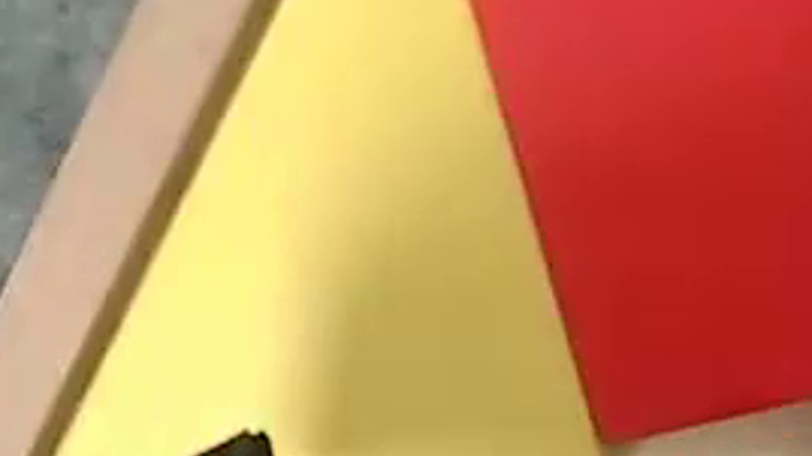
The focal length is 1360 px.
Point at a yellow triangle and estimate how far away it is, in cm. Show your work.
Position in the image: (342, 294)
Edge pixels: (194, 172), (572, 361)
Span in the image = sqrt((572 - 194)^2 + (361 - 172)^2) = 423 px
Physical span: about 4.2 cm
Distance = focal length * physical span / span in the image = 1360 * 4.2 / 423 = 13.5 cm
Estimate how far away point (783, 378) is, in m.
0.12
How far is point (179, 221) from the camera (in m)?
0.14
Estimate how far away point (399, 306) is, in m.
0.13
